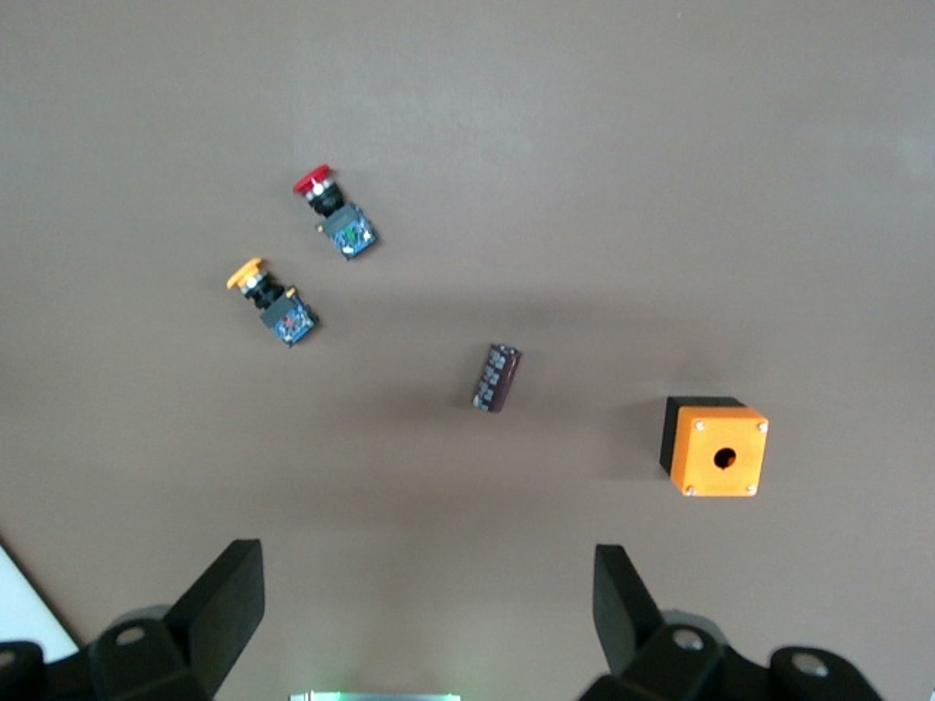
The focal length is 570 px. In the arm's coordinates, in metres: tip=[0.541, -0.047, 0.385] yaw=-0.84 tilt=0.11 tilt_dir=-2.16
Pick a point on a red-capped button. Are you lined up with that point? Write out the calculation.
Red-capped button: pixel (323, 171)
Going straight down, the gripper lands at: (443, 324)
Offset right in the image ≈ -0.099 m
Offset up in the image ≈ 0.140 m
Image right, in the arm's axes = (cos(yaw), sin(yaw)) = (cos(-0.84), sin(-0.84)) = (0.667, -0.745)
Image up, in the arm's axes = (-sin(yaw), cos(yaw)) = (0.745, 0.667)
Move = offset right * image right + offset up * image up = -0.099 * (0.667, -0.745) + 0.140 * (0.745, 0.667) = (0.038, 0.167) m
Goal = tip + move = (0.541, -0.047) + (0.038, 0.167) = (0.579, 0.120) m
Length of the move = sqrt(0.038^2 + 0.167^2) = 0.171 m
Lined up (within 0.02 m)? 0.171 >= 0.02, so no
